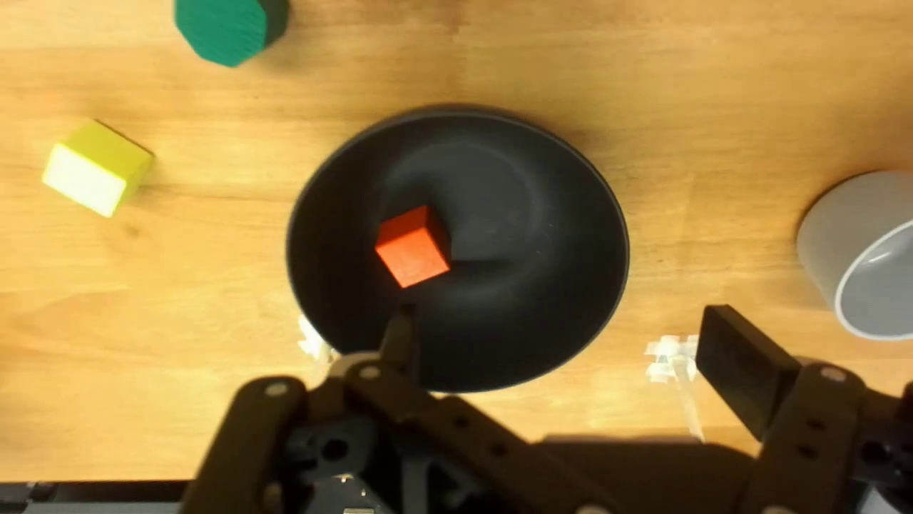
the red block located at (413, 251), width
Approximately 3.1 cm.

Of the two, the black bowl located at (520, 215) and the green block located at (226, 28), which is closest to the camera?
Closer: the green block

